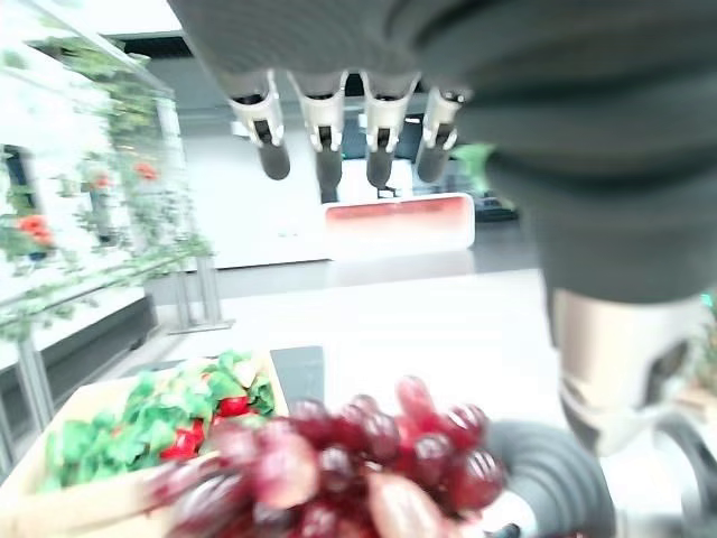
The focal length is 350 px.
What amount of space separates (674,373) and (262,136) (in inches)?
6.42

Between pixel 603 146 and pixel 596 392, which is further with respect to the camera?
pixel 596 392

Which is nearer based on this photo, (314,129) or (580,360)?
(580,360)

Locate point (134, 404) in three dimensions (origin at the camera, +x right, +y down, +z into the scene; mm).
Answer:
(-445, 221, 677)

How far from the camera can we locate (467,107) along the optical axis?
73mm

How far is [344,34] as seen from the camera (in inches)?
2.69

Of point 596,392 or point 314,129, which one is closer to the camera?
point 596,392

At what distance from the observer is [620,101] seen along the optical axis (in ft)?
0.18

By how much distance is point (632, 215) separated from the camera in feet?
0.22

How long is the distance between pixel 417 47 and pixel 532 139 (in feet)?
0.09

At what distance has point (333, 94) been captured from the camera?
140 mm

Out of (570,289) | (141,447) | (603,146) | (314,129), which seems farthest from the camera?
(141,447)

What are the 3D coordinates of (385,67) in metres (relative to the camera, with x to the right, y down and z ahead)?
(0.004, -0.048, 0.076)

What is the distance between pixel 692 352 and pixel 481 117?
84 millimetres

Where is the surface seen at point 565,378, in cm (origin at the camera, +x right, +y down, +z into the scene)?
(6.2, 2.8, 11.0)

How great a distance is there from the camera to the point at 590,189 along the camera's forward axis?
2.77 inches

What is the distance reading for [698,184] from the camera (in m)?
0.06

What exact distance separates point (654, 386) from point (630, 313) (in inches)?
1.06

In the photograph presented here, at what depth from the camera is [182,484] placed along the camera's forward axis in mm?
174

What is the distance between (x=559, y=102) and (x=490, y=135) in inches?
0.55

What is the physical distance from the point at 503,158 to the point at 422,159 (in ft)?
0.34

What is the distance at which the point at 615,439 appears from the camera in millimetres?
110

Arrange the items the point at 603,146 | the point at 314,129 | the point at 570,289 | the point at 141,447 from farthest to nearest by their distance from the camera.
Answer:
1. the point at 141,447
2. the point at 314,129
3. the point at 570,289
4. the point at 603,146
